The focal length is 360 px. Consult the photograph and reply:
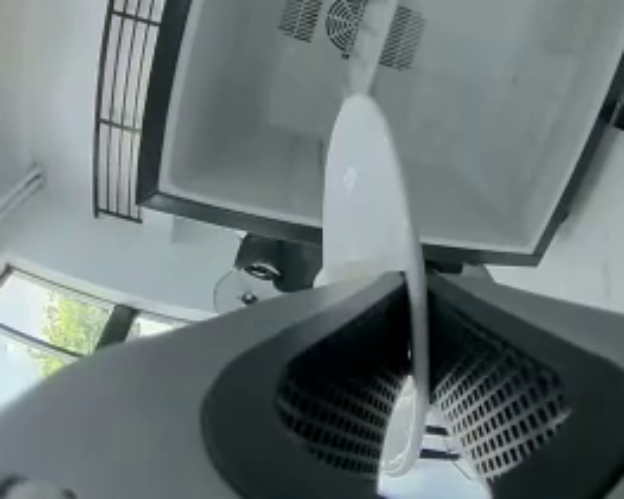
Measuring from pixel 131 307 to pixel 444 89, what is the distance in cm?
490.1

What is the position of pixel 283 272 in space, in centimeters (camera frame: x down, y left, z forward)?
(7.8, 9.8, 132.8)

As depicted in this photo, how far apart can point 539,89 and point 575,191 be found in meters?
0.150

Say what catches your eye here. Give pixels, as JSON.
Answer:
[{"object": "plate", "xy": [368, 193]}]

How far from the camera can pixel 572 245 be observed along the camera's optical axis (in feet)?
1.262

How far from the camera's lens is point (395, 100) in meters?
0.468

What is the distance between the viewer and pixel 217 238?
5478mm

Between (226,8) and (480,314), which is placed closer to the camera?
(480,314)

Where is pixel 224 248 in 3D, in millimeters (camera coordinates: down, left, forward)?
(9, 1230, 5386)

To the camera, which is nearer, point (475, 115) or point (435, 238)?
point (435, 238)

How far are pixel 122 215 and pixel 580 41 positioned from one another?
5793 mm

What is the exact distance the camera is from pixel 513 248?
0.388 metres

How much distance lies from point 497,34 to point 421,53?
0.413 feet

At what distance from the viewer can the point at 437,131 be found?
49.8cm

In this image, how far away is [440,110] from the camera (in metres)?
0.479

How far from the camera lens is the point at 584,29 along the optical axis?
28.7 cm

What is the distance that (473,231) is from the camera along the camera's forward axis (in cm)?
40.2
